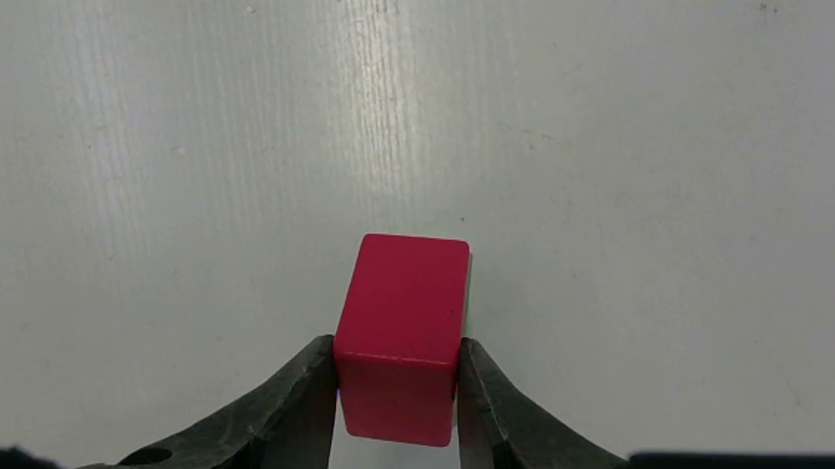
**what is distance of the red block to the camera
A. 44 mm B. 78 mm C. 137 mm**
C

